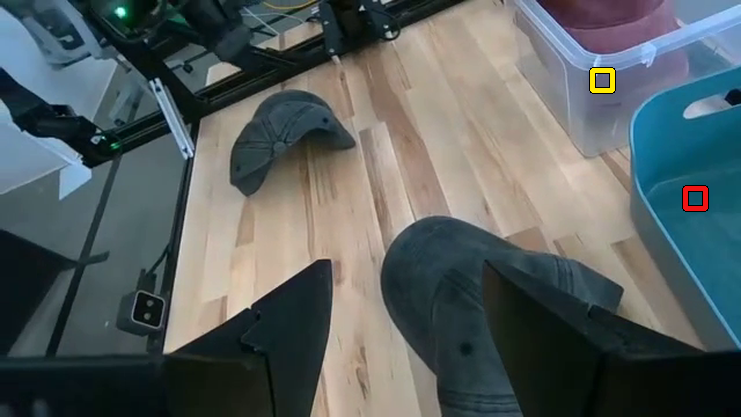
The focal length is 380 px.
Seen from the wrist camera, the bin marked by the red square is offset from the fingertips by 30 cm to the right.
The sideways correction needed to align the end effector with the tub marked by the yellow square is 18 cm to the right.
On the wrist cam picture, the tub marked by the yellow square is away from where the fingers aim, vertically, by 5 cm up.
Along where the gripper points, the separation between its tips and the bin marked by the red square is 24 cm.
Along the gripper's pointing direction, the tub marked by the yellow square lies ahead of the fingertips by 24 cm.
